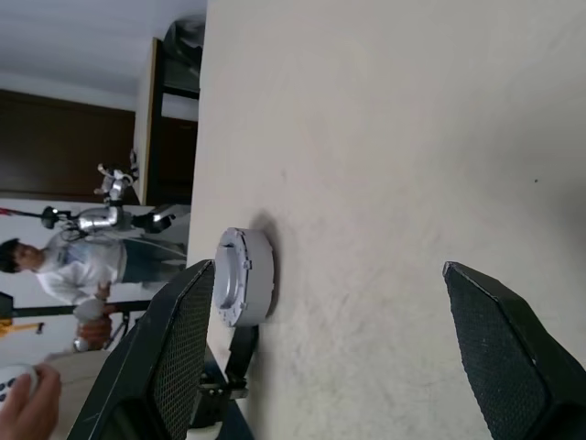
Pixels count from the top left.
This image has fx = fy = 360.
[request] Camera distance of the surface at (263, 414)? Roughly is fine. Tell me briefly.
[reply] Roughly 318mm.
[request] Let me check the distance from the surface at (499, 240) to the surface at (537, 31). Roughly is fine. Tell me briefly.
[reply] Straight line: 73mm.
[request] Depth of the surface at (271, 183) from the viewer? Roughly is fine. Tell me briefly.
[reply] Somewhere near 325mm.
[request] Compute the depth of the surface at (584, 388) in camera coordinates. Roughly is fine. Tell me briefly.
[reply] The surface at (584, 388) sits about 60mm away.
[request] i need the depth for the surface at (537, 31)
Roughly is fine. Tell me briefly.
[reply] I'd say 122mm.
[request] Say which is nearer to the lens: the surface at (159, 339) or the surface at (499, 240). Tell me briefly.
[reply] Closer: the surface at (159, 339)
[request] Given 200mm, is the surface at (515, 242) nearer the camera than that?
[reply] yes
